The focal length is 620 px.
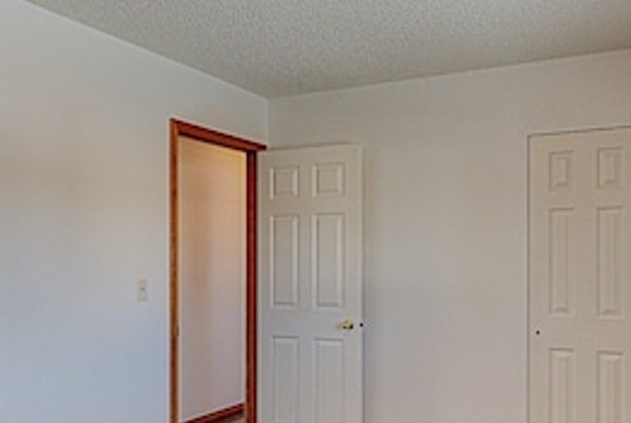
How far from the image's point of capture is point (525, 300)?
3343 mm

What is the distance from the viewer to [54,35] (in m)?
3.00

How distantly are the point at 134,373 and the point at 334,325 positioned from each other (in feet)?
4.04

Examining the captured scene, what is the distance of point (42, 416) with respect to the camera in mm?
2807

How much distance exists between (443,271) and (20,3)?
8.15 feet

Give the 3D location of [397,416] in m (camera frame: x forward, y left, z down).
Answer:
(3.68, -0.52, 1.27)

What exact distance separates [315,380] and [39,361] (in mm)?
1679

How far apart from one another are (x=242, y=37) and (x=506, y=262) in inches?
72.8

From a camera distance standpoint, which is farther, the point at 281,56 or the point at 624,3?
the point at 281,56

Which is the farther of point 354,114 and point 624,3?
point 354,114

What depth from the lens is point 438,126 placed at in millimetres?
3694

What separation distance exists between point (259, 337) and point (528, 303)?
70.8 inches

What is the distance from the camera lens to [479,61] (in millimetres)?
3431

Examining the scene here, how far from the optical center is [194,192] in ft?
16.8

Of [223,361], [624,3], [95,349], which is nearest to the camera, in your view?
[624,3]

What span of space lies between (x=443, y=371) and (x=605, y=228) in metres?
1.23

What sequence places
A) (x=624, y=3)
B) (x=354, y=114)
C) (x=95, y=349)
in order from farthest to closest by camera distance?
1. (x=354, y=114)
2. (x=95, y=349)
3. (x=624, y=3)

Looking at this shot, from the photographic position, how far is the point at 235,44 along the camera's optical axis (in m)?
3.29

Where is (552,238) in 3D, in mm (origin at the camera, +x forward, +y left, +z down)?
(3298, -1325, 155)

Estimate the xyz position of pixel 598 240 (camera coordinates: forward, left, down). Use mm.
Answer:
(3173, -1530, 162)

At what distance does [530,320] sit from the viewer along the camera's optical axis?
332cm

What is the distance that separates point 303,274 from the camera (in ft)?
13.2

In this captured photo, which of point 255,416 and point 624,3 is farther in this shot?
point 255,416
